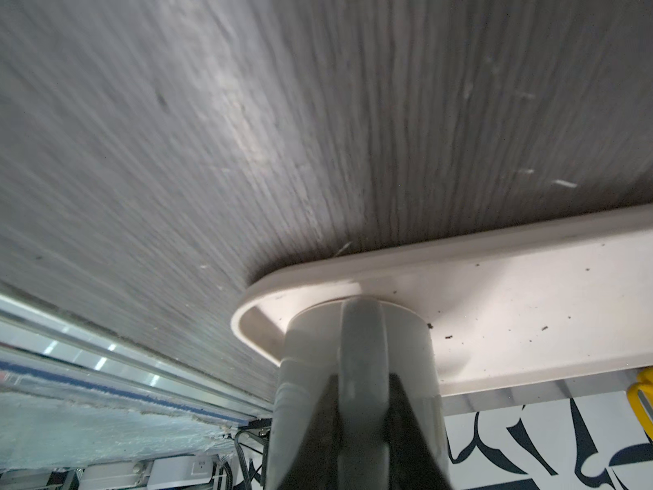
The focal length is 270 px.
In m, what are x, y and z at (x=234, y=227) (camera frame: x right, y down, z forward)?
(-0.029, -0.006, 0.093)

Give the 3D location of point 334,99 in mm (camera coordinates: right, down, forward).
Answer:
(2, -31, 60)

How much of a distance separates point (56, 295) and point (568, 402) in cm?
94.0

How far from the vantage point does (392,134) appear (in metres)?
0.07

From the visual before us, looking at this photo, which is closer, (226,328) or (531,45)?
(531,45)

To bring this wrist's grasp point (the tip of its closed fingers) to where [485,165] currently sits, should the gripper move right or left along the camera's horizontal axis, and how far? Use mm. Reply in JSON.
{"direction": "right", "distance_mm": 35}

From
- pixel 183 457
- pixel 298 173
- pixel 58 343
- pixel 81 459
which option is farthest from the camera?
pixel 183 457

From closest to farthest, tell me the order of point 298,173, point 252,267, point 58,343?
point 298,173 → point 252,267 → point 58,343

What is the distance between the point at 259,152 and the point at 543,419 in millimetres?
889

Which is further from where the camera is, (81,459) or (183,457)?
(183,457)

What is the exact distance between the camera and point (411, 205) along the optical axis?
0.09 metres

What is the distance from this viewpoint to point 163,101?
6.1 cm

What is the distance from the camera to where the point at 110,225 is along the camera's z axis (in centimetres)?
9.1

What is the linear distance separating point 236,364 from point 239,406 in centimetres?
14.7

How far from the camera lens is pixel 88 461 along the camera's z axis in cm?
56.2

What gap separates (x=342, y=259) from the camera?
98 millimetres

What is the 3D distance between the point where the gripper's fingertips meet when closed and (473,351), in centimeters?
16.2

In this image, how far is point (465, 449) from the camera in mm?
639

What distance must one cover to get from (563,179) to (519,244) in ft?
0.08

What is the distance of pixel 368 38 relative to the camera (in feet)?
0.17

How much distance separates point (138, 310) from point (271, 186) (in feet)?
0.33

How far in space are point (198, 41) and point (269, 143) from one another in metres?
0.02

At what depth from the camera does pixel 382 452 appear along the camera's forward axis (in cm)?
6.2

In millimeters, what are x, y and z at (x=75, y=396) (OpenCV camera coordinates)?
(-172, 98, 220)

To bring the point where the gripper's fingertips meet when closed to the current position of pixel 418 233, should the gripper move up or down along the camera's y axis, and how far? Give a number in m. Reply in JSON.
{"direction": "up", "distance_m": 0.051}

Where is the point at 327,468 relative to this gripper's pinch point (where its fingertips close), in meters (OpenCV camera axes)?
(-0.011, -0.004, -0.036)

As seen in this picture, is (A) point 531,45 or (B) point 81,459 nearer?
(A) point 531,45
